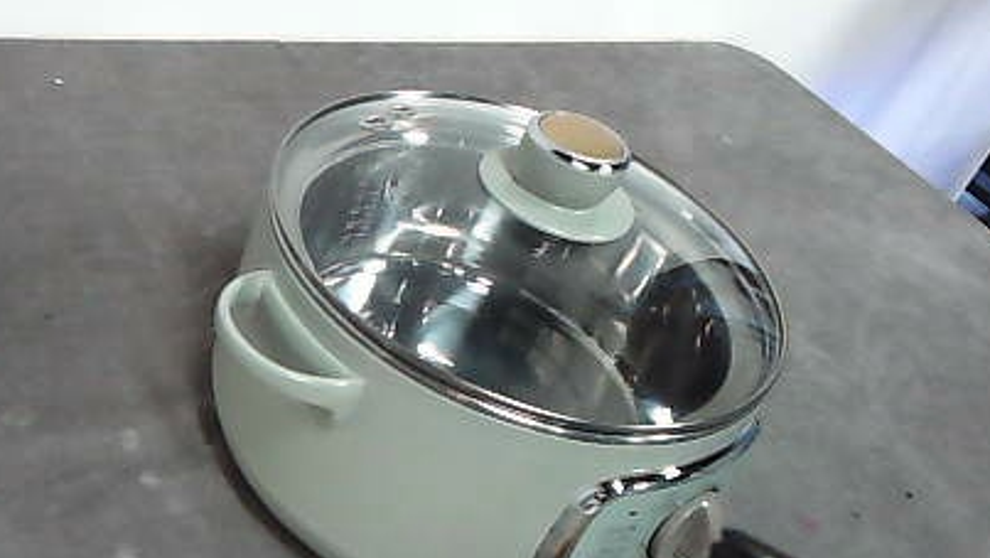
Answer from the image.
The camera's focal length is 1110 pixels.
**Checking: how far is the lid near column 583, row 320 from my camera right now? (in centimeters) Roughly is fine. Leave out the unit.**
60

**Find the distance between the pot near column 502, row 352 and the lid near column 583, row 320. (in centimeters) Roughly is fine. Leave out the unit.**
5

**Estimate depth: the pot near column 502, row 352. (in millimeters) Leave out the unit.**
590

